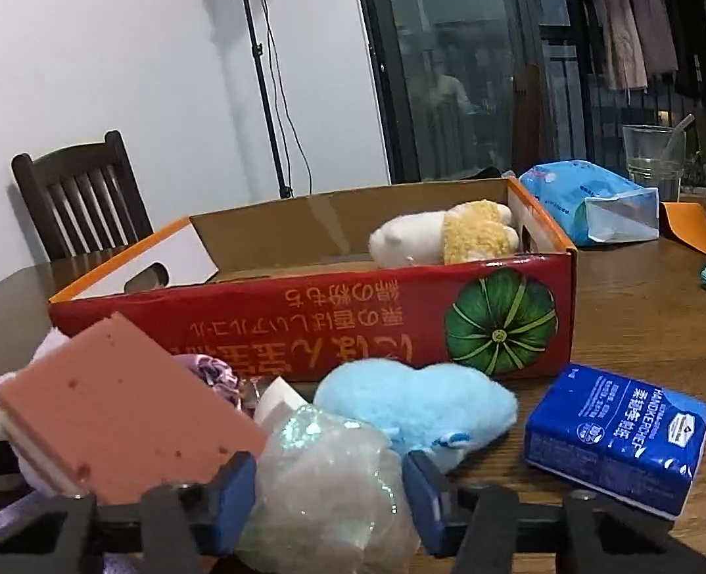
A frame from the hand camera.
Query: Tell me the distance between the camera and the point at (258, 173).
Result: approximately 77.5 inches
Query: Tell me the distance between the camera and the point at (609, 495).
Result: approximately 6.2 inches
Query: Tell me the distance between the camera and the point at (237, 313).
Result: approximately 10.1 inches
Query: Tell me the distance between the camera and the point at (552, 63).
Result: approximately 119.1 inches
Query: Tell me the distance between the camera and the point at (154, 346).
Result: approximately 7.0 inches
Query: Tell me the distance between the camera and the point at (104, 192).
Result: approximately 42.5 inches
